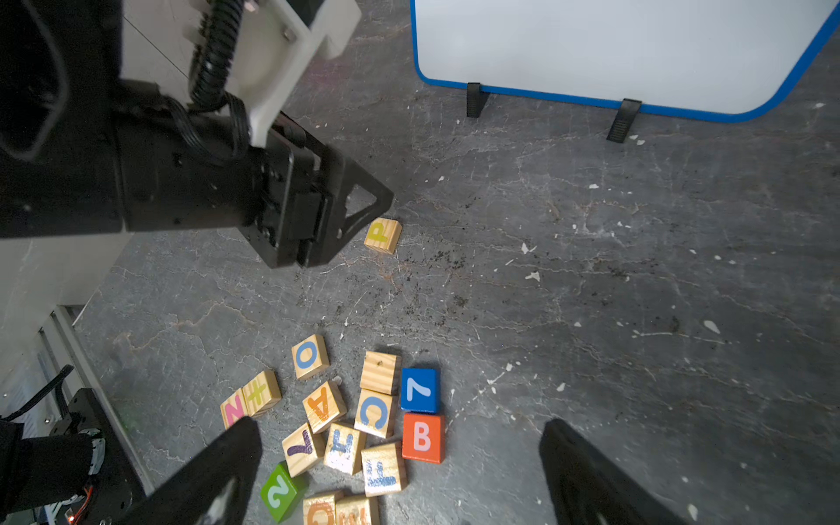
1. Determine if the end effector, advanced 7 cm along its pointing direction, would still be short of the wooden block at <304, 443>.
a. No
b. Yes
b.
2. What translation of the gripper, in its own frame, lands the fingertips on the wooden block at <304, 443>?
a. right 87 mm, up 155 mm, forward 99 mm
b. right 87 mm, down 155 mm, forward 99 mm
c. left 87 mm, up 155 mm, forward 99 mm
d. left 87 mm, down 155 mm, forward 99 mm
d.
